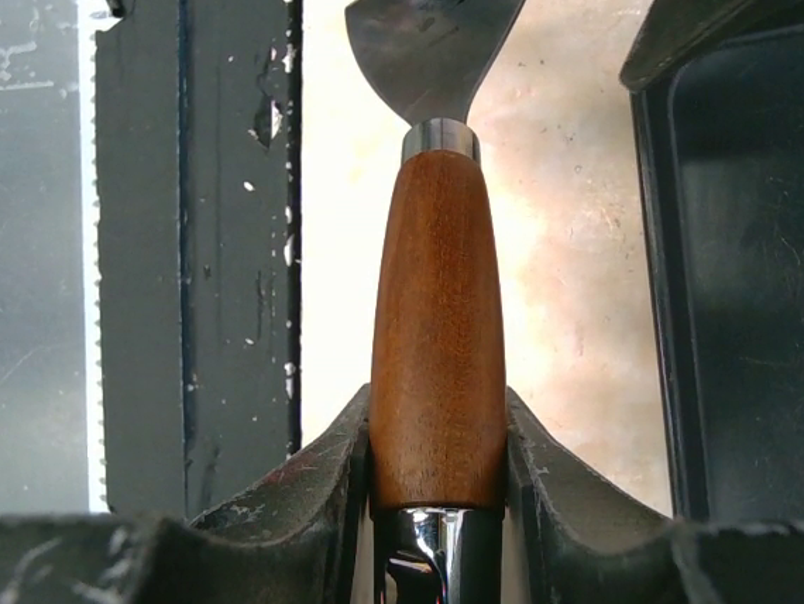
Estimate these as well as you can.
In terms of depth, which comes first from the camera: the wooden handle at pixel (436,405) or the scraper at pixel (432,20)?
wooden handle

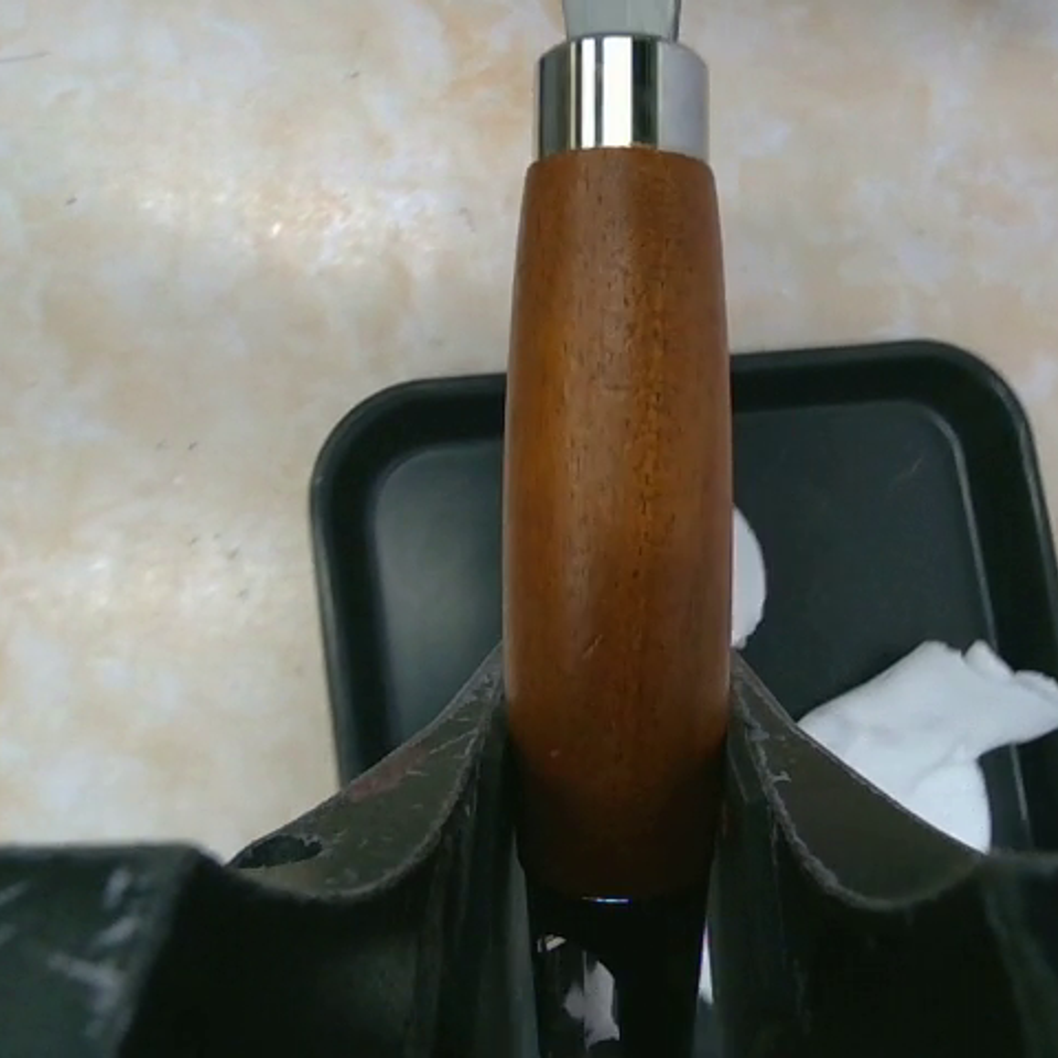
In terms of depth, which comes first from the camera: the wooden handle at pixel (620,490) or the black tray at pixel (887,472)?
wooden handle

